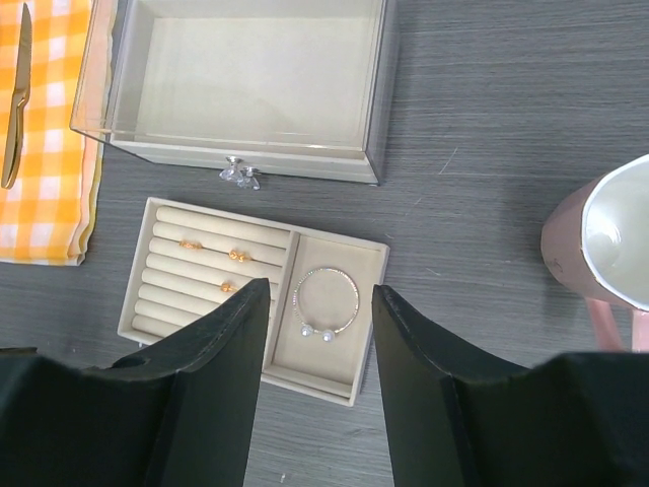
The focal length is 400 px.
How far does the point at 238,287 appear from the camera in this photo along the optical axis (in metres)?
0.356

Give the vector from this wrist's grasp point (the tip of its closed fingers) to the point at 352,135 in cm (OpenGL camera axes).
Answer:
(2.3, 10.2, -16.0)

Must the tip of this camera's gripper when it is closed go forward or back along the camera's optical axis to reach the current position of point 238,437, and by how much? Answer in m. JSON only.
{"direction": "back", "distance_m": 0.048}

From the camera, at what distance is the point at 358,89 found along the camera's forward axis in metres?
0.316

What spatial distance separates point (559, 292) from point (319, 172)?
8.47 inches

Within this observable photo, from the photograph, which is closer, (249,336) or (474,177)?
(249,336)

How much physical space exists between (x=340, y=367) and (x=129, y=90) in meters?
0.307

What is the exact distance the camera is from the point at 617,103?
0.312 meters

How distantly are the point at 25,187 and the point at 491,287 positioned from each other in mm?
489

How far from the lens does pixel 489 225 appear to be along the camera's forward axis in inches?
12.87

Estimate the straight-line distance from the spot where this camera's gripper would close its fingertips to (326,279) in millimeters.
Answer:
201

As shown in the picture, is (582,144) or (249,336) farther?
(582,144)

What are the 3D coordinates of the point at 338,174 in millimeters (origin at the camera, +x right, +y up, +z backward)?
(10, 58, -332)

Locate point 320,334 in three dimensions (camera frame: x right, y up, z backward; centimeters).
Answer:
(-0.4, -7.9, -34.5)

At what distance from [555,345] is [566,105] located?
0.194 m

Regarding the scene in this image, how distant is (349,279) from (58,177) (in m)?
0.336

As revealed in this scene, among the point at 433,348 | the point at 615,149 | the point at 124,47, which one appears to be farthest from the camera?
the point at 124,47

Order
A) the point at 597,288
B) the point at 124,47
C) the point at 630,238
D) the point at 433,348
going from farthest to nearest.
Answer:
the point at 124,47 > the point at 630,238 > the point at 597,288 > the point at 433,348

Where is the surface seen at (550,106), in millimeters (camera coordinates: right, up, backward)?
(184, 113, -323)

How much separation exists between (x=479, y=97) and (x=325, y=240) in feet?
0.590

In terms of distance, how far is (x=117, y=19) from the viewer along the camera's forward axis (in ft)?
1.091

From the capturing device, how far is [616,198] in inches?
10.85

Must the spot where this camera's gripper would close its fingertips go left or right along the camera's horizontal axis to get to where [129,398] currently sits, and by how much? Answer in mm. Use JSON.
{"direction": "left", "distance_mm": 21}

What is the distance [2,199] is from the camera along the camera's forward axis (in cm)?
44.0

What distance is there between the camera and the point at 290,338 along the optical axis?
351mm

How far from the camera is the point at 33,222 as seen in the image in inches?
16.67

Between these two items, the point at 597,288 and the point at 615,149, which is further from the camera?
the point at 615,149
